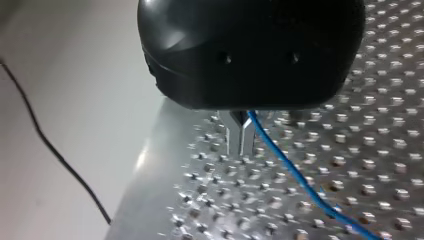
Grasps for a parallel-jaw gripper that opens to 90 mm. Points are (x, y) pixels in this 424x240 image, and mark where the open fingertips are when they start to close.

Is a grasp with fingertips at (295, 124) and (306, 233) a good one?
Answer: No

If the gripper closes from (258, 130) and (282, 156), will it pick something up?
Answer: Yes

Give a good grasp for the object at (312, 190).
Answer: [[254, 145], [357, 206]]

